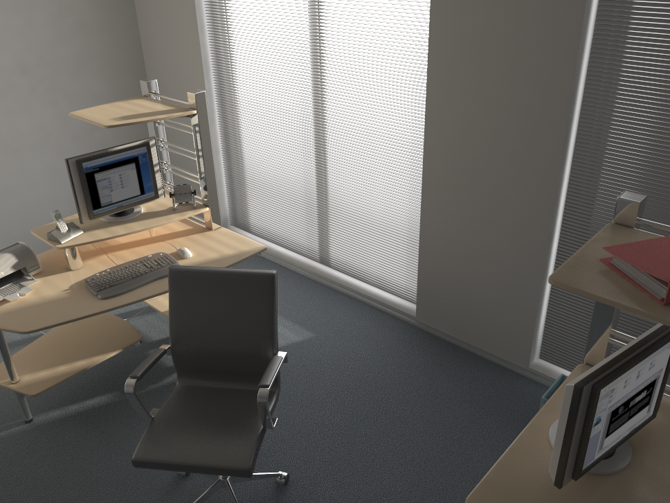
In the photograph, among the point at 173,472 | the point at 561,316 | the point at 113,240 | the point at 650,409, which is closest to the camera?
the point at 650,409

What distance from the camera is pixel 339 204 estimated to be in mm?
4245

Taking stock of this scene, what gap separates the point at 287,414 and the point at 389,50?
6.97 feet

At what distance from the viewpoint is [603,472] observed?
1851 millimetres

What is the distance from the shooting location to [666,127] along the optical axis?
268 centimetres

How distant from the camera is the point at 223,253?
3474mm

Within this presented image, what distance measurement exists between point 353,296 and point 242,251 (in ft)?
3.77

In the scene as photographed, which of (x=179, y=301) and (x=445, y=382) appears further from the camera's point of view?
(x=445, y=382)

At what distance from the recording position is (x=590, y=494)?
1793 mm

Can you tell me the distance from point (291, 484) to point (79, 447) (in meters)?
1.14

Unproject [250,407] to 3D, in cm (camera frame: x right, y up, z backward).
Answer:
(-37, -68, -269)

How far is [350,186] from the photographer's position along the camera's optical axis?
4.10m

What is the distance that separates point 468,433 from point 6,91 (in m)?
3.86

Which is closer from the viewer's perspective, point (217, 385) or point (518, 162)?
point (217, 385)

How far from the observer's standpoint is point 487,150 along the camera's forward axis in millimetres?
3234

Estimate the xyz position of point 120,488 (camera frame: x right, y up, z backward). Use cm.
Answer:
(-103, -114, -295)

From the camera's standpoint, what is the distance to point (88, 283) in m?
3.18

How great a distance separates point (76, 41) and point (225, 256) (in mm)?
2405

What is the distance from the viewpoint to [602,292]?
1664 millimetres

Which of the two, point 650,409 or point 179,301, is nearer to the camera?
point 650,409

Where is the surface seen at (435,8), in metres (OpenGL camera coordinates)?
(0.51, 1.24, -3.13)

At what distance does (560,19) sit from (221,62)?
2616mm

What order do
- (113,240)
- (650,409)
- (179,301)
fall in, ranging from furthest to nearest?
(113,240)
(179,301)
(650,409)
